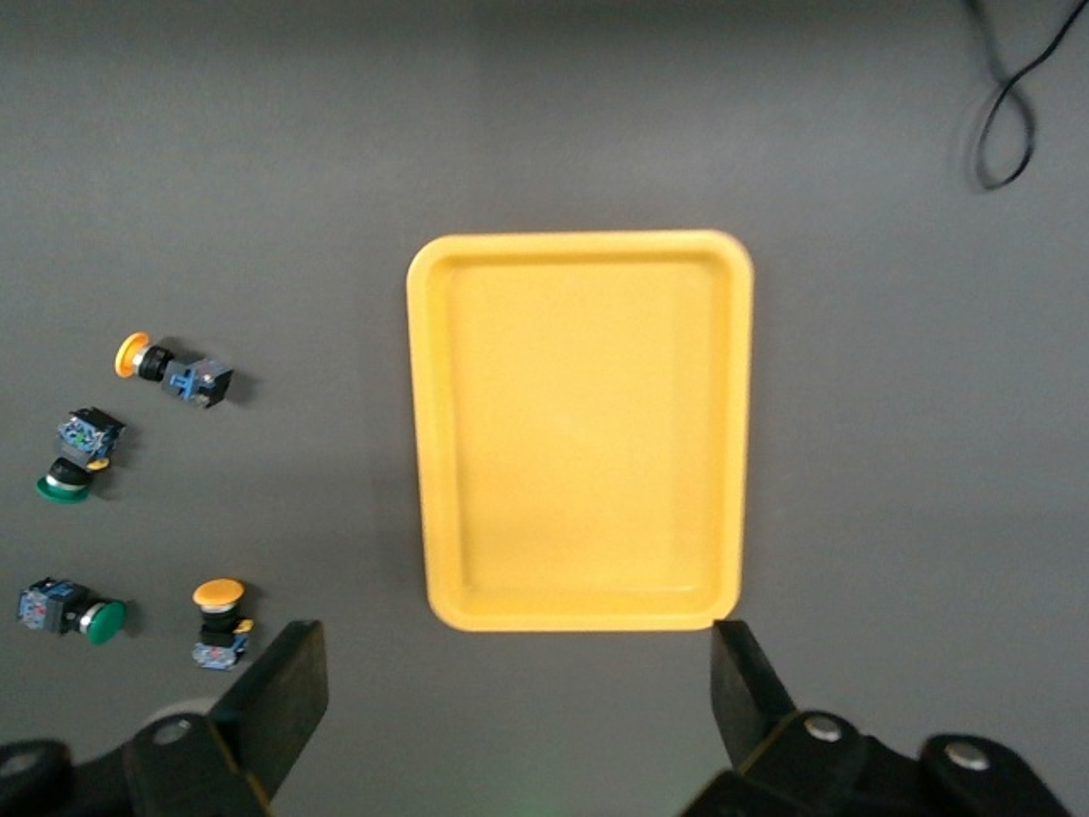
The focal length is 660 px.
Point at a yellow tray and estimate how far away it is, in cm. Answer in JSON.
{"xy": [581, 431], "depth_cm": 56.0}
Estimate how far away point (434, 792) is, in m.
0.648
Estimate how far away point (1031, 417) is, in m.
0.544
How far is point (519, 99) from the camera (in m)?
0.506
